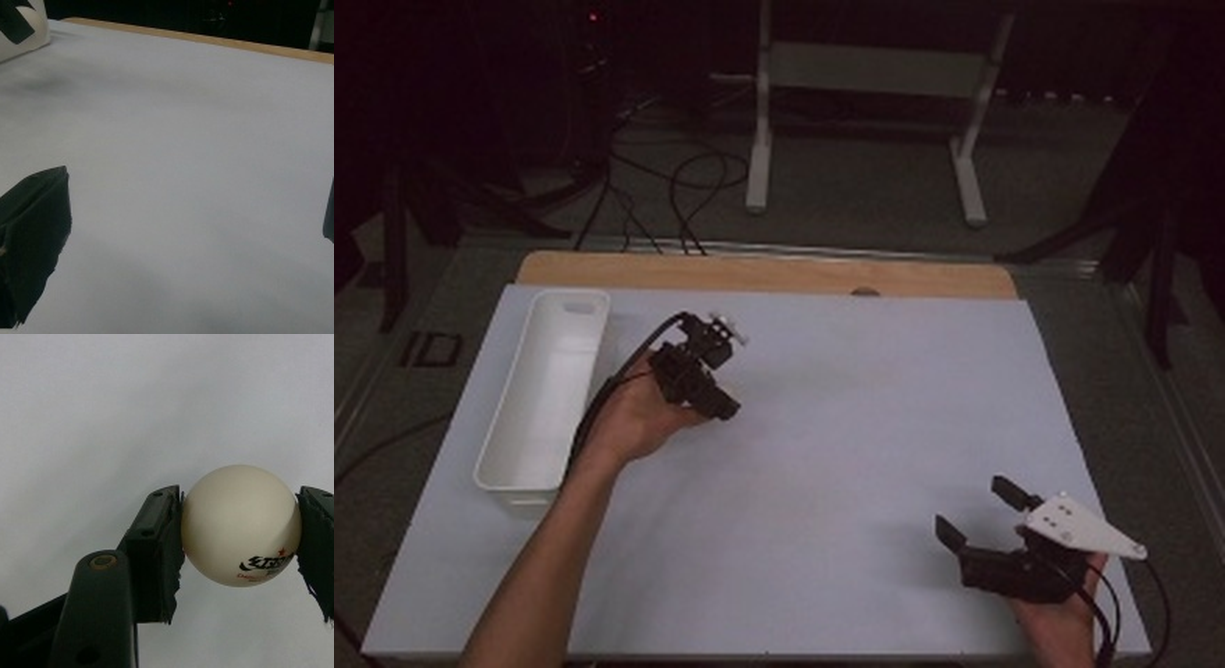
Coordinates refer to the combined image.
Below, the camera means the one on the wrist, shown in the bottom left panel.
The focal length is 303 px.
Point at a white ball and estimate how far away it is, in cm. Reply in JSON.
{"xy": [239, 523], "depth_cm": 7.7}
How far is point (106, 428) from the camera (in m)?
0.185
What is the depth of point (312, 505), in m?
0.081
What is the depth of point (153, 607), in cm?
7.0
